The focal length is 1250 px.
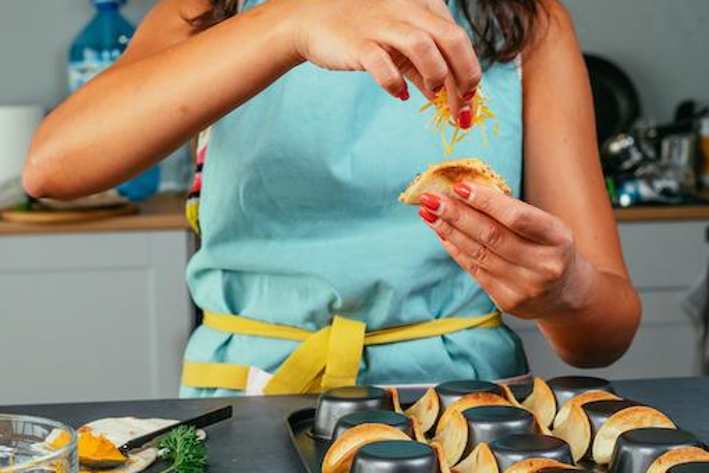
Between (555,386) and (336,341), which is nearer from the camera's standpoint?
(555,386)

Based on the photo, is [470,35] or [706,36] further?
[706,36]

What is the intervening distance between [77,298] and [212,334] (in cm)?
135

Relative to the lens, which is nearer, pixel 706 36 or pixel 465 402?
pixel 465 402

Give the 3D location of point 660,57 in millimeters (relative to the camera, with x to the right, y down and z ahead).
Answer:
(812, -474, 3353)

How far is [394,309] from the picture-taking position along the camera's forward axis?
141 centimetres

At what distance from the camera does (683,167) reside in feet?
10.3

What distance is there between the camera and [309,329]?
1416 mm

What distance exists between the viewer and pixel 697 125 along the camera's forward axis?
329 cm

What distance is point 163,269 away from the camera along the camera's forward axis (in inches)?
107

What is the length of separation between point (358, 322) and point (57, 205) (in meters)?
1.48

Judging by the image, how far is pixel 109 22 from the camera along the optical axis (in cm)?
310

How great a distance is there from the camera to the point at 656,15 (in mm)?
3345

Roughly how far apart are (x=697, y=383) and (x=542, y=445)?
428mm

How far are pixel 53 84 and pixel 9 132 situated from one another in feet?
0.85

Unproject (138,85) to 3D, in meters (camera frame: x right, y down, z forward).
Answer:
(-0.21, -0.15, 1.24)

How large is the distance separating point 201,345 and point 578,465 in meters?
0.59

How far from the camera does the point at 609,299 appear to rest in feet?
4.35

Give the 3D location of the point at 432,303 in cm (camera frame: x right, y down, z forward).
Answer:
(9, 8, 144)

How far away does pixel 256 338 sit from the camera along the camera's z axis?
1.42m

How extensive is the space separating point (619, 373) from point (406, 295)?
159cm

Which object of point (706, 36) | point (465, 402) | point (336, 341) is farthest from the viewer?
point (706, 36)

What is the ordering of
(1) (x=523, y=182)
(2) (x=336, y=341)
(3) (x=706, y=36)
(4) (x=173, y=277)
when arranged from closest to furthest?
1. (2) (x=336, y=341)
2. (1) (x=523, y=182)
3. (4) (x=173, y=277)
4. (3) (x=706, y=36)
